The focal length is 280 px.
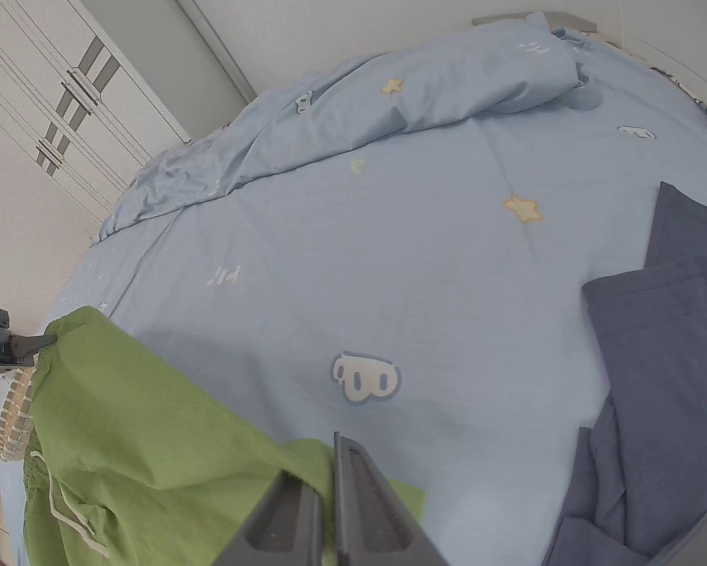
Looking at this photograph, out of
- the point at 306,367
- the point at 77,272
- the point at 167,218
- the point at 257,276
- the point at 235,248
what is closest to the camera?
the point at 306,367

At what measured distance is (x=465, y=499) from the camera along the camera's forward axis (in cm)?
12.1

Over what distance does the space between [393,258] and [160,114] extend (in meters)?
1.321

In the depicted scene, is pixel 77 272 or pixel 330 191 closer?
pixel 330 191

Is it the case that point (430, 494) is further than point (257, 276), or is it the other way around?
point (257, 276)

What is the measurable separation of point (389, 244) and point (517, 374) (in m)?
0.151

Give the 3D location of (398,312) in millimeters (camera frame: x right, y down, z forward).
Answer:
(34, 22, 209)

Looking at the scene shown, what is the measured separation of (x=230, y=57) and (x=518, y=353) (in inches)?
67.94

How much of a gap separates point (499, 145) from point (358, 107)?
0.213 m

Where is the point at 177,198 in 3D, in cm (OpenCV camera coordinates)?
(-41.7, -21.2, 57.2)

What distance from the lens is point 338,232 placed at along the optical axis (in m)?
0.291

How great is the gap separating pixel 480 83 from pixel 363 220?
25.9 cm

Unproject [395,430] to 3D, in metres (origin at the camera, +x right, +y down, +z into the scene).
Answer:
(0.028, 0.091, 0.158)

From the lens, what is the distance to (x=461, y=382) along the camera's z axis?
163 millimetres

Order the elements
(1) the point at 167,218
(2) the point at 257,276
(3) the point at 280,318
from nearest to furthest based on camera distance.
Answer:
(3) the point at 280,318 < (2) the point at 257,276 < (1) the point at 167,218

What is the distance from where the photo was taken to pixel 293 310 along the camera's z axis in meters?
0.247

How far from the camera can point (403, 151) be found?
1.142ft

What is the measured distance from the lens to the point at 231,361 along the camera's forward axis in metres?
0.236

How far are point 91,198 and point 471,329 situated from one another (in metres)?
2.461

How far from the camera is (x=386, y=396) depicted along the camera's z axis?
0.569ft

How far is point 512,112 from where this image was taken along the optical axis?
12.61 inches

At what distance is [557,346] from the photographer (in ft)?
0.500

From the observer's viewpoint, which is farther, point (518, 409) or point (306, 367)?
point (306, 367)
